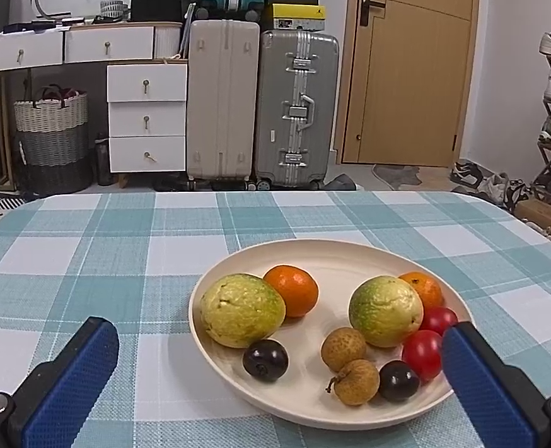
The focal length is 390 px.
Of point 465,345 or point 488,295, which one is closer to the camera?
point 465,345

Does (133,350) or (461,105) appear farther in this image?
(461,105)

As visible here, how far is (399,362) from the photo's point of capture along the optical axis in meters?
0.247

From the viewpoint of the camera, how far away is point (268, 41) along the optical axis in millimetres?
1618

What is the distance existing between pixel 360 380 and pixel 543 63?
2512 mm

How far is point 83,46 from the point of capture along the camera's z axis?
152.9 centimetres

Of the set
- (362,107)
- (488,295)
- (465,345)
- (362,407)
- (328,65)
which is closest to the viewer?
(465,345)

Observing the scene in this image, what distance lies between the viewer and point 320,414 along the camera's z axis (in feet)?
0.758

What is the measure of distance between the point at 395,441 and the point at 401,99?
2521 millimetres

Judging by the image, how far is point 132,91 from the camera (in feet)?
5.483

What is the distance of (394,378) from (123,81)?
179.2cm

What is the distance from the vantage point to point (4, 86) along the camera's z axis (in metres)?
1.539

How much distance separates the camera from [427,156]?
2639mm

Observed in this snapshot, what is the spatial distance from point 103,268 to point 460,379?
1.122 feet

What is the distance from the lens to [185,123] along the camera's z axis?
69.79 inches

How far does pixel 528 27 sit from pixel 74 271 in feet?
8.999

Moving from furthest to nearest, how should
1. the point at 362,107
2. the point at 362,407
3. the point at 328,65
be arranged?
the point at 362,107
the point at 328,65
the point at 362,407

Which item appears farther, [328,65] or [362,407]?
[328,65]

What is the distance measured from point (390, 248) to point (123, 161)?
1684 millimetres

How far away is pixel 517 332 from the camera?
0.995 feet

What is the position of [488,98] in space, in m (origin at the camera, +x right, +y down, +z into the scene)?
(1.533, -0.888, 2.383)

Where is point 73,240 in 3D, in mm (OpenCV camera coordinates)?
(-228, 20, 395)

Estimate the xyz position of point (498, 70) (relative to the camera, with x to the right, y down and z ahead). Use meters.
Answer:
(1.572, -1.060, 2.241)
